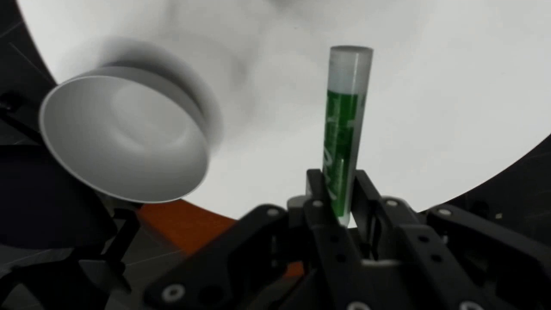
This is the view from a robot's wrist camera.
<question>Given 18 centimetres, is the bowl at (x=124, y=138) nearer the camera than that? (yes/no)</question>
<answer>No</answer>
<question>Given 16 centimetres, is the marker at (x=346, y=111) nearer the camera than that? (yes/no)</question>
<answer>Yes</answer>
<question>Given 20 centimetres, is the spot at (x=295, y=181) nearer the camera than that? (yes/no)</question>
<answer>No</answer>
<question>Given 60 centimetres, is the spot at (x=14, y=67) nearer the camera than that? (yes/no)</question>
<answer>No</answer>
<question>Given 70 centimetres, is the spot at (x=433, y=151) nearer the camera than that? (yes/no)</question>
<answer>Yes</answer>
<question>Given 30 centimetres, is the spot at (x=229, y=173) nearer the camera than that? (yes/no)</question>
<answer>No</answer>
